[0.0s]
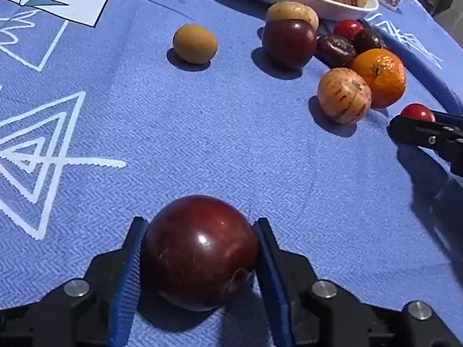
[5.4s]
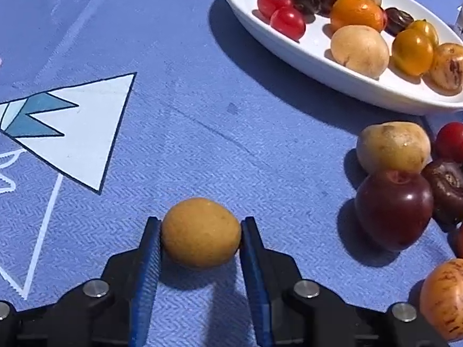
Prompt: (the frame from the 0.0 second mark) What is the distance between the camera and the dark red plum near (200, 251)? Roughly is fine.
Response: 4 inches.

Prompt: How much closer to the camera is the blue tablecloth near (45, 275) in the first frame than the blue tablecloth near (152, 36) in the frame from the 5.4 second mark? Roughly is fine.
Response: 5 inches.

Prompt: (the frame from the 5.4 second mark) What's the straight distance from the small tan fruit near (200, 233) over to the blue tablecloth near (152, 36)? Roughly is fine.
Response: 7 inches.

